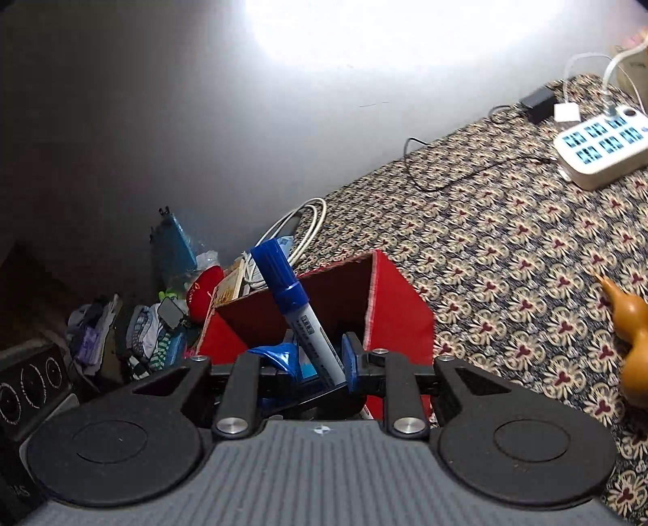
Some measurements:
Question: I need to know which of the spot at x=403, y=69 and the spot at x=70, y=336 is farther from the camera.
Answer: spot at x=70, y=336

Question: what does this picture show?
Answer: a dark gripper holds a blue-capped marker near a red box, next to a surface covered in floral fabric.

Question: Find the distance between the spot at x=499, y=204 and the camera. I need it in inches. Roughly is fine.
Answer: 14

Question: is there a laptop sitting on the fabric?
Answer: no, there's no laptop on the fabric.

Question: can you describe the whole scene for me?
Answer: a black and grey gripper at the bottom of the view has a marker with a blue cap between its fingers, with an open red box just behind it. to the right is a floral-patterned cloth with a white power strip, some cables and an orange-brown gourd-shaped object on it. a pile of assorted items sits on the left, and a plain grey wall rises behind everything.

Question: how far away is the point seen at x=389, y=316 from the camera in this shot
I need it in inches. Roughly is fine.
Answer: 10

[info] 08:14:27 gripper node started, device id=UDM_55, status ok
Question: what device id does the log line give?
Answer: the device id is UDM_55.

